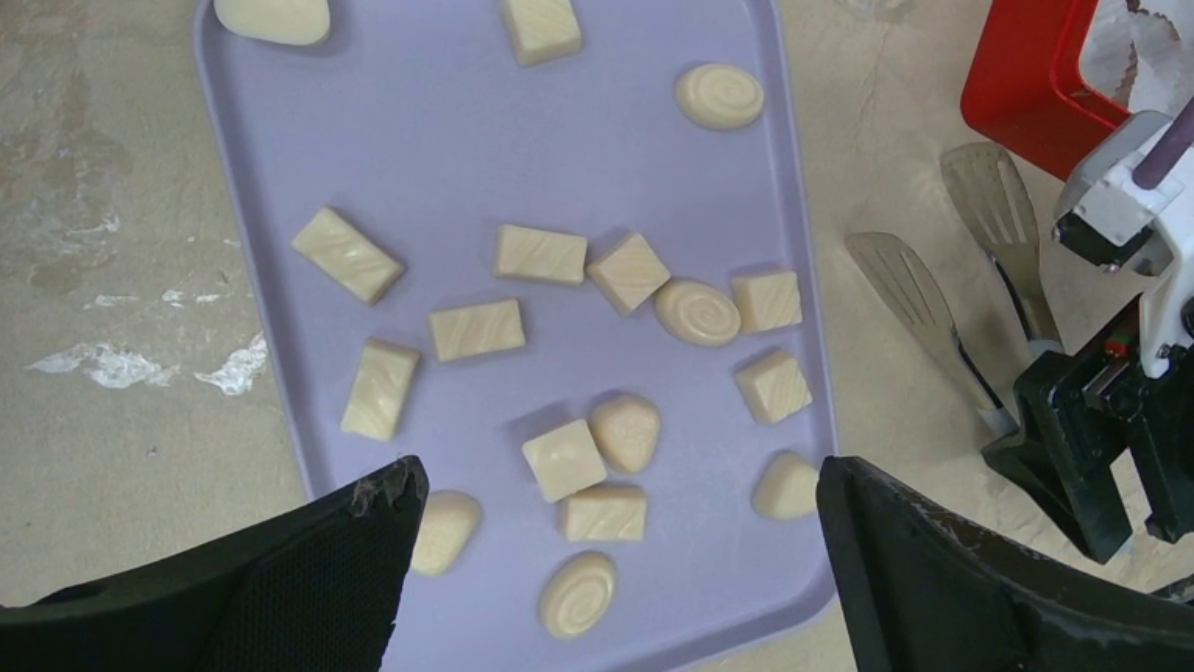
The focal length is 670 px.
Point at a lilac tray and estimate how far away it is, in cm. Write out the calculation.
Position in the image: (392, 123)
Opposite edges: (275, 366), (814, 289)
Size in pixels = √((814 - 275)² + (366 - 289)²) = 544 px
Actual size ≈ 22.1 cm
Depth = focal length · actual size / size in pixels = 670 · 22.1 / 544 = 27.2 cm
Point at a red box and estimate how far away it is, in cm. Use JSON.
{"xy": [1031, 105], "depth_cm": 29.7}
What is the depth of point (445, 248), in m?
0.26
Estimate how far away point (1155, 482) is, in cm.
24.2
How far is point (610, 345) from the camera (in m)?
0.28
